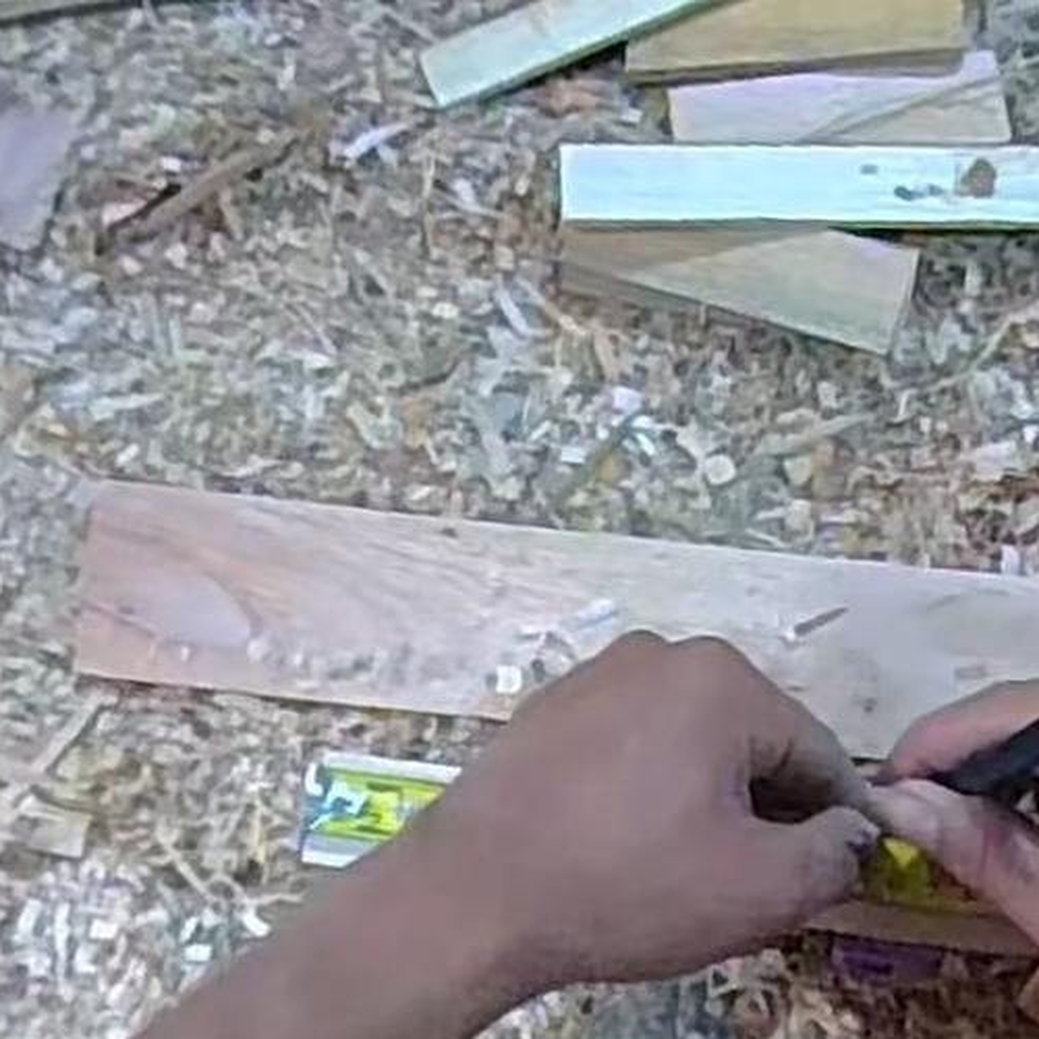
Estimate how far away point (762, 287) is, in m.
0.418
